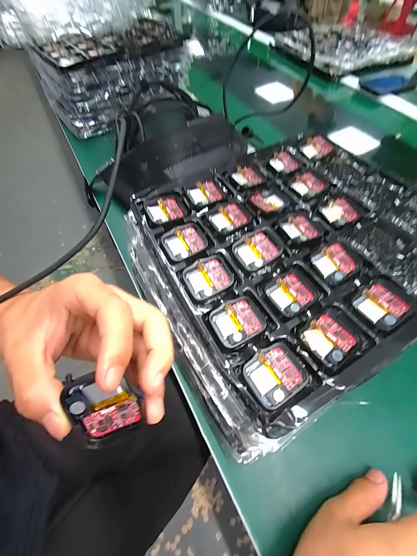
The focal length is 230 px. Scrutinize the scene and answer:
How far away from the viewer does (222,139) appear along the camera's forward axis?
395 mm

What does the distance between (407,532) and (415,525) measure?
0.013 m

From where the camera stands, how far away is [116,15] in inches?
20.74

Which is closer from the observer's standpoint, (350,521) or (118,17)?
(350,521)

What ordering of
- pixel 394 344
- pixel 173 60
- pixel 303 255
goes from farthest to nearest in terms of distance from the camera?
pixel 173 60 > pixel 303 255 > pixel 394 344

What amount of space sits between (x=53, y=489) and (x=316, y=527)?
32.8 cm

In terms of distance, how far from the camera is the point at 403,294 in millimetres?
202

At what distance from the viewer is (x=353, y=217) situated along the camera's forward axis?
256 millimetres

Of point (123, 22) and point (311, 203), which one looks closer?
point (311, 203)

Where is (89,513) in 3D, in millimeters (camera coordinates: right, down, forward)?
(-158, 313, 309)

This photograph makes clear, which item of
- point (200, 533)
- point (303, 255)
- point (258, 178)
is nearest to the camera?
point (303, 255)

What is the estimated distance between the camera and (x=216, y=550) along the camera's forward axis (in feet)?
2.313

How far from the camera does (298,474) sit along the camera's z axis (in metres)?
0.230

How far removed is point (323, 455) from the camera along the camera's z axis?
23.5cm

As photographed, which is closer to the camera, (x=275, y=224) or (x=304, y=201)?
(x=275, y=224)

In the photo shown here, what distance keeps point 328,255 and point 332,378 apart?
4.55 inches

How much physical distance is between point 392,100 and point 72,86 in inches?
29.11

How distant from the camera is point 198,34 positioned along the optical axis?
1.102m

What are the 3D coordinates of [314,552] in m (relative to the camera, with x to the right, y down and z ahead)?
(0.082, 0.213, 0.180)

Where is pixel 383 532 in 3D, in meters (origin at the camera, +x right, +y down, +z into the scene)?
(0.132, 0.192, 0.175)

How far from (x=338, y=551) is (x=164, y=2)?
5.643ft

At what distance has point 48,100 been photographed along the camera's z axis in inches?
22.23

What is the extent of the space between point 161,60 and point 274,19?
2.637 ft
